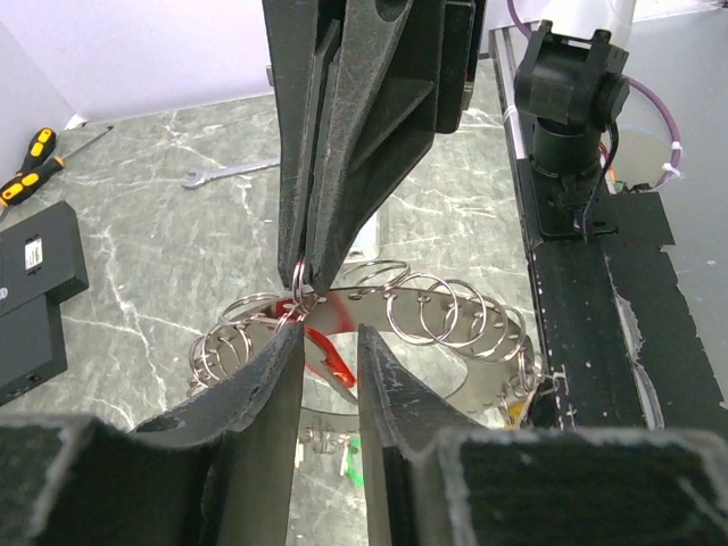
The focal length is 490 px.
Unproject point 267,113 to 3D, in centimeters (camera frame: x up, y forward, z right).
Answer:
(23.1, 70.7, -14.0)

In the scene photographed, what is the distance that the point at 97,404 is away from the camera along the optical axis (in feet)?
1.564

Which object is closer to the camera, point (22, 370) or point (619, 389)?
point (619, 389)

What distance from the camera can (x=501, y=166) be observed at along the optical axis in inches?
21.60

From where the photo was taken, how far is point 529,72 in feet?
1.387

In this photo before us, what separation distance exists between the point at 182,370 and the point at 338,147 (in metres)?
0.408

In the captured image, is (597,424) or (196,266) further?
(196,266)

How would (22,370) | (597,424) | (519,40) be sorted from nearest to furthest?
(597,424), (22,370), (519,40)

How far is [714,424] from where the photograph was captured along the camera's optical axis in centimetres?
35.3

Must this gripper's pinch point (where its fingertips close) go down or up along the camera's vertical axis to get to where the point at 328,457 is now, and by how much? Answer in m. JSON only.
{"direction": "down", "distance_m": 0.133}

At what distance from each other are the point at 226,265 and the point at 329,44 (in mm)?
444

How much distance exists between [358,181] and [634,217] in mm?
405

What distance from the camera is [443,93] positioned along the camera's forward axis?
0.176 metres

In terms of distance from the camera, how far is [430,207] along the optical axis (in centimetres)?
53.6

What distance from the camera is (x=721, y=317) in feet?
1.302

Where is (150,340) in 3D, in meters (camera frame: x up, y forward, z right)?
(-0.071, 0.508, -0.224)

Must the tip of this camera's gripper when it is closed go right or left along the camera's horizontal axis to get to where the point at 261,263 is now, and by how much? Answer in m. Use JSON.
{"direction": "left", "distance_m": 0.104}

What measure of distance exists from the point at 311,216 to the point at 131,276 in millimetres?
503

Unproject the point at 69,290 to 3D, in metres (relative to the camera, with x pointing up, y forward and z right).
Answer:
(-0.021, 0.565, -0.347)

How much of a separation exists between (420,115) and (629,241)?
35.8 cm

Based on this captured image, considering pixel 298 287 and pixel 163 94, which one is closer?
pixel 298 287

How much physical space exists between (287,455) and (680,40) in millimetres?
714

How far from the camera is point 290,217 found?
0.467 ft

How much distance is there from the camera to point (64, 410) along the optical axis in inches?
18.89

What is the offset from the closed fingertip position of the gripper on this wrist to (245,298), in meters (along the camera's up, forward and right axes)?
(-0.008, 0.363, -0.115)

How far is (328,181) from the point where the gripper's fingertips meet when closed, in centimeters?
4.6

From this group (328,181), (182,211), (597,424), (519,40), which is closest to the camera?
(328,181)
